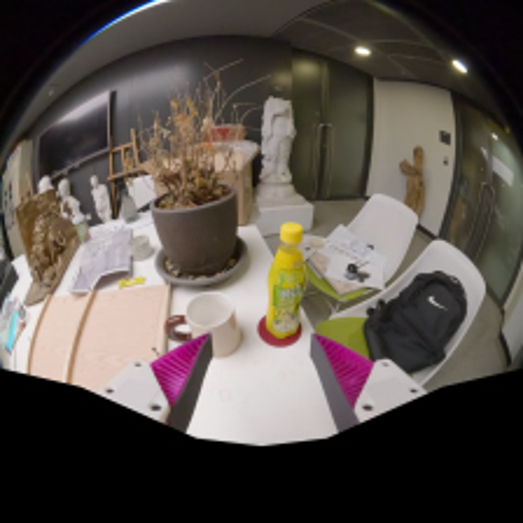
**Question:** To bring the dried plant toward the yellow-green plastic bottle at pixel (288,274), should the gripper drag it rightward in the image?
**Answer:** yes

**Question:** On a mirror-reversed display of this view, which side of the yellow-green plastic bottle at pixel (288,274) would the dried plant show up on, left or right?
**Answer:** right

